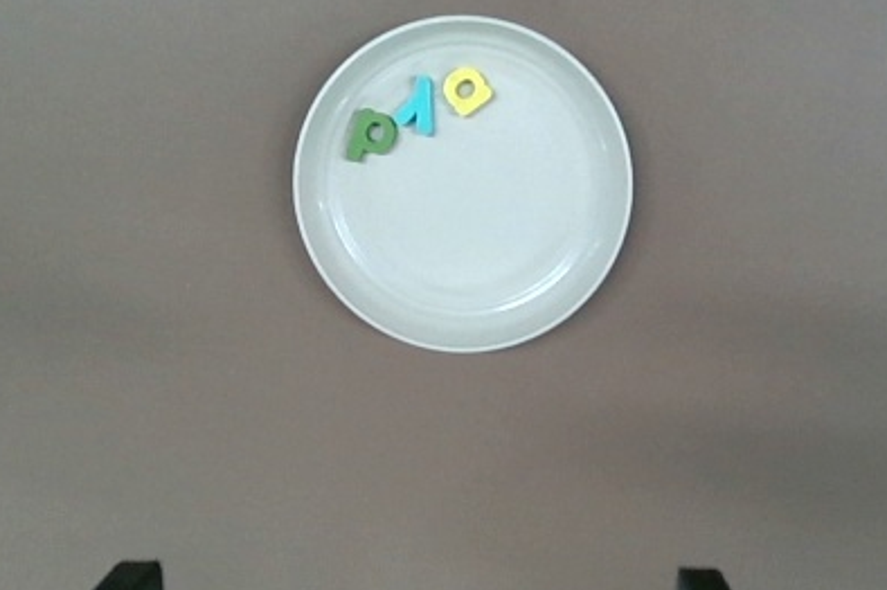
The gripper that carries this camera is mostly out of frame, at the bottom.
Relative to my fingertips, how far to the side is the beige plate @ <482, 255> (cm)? Approximately 1.3 cm right.
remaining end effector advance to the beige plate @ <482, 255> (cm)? I'd say 38.0 cm.
